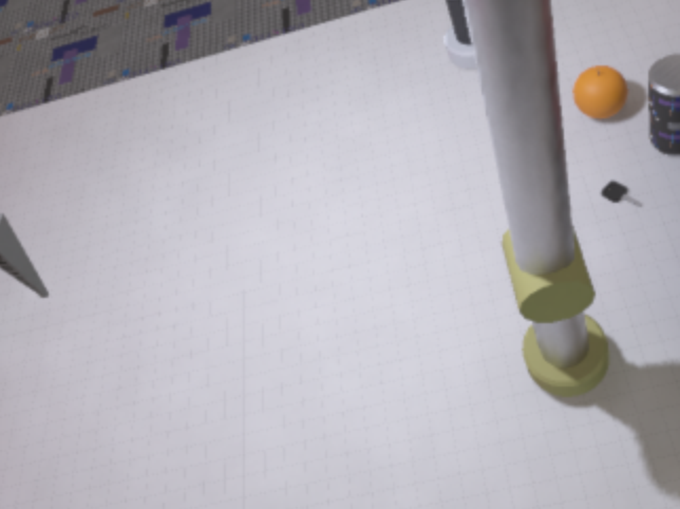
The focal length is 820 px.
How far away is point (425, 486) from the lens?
0.90m

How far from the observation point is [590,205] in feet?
3.32

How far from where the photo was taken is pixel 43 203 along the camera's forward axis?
4.352ft

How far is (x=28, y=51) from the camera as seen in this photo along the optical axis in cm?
266.4

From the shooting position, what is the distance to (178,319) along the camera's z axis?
44.08 inches

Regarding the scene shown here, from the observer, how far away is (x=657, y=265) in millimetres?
941
